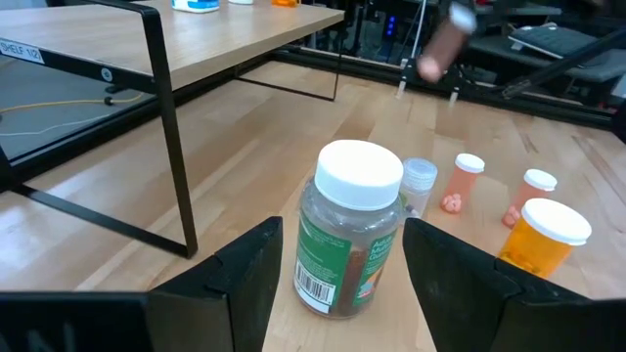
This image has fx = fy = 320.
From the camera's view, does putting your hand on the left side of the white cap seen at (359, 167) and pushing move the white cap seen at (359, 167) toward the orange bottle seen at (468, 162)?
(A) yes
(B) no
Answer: (A) yes
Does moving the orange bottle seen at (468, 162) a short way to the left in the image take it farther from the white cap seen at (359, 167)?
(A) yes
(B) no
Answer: (B) no
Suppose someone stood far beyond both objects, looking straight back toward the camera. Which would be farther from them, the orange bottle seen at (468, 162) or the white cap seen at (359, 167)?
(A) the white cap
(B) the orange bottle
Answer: (A) the white cap
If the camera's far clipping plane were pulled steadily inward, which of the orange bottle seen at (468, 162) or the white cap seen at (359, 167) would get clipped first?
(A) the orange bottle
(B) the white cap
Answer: (A) the orange bottle
